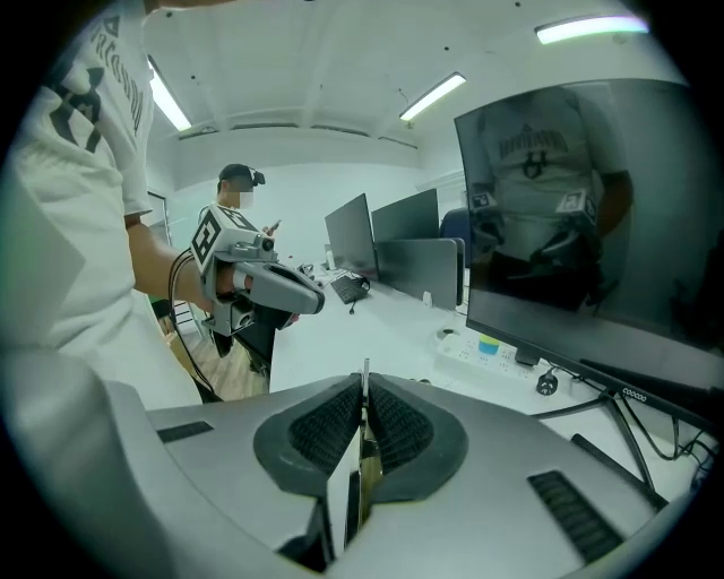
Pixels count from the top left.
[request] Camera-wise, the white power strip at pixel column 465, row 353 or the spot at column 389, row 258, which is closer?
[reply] The white power strip at pixel column 465, row 353
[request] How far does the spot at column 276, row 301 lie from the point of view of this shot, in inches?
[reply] About 6.7 inches
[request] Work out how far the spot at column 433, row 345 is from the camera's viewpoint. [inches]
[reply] About 16.7 inches
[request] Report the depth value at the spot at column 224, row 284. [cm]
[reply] About 17.2 centimeters
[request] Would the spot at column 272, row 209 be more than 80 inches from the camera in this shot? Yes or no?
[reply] Yes
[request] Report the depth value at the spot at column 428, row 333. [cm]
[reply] About 48.6 centimeters
